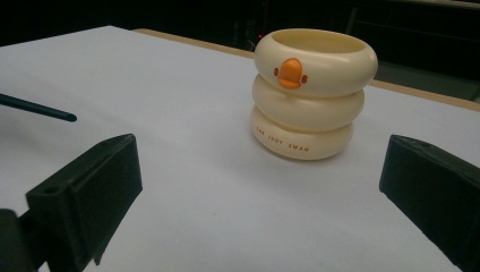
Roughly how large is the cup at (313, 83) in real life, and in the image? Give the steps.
True size ~ 12.8 cm
Opposite edges: (305, 160), (319, 29)
Size in the image = sqrt((319 - 305)**2 + (160 - 29)**2) = 132 px
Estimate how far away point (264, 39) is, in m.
0.214
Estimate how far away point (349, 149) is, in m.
0.251
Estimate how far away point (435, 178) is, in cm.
7.1
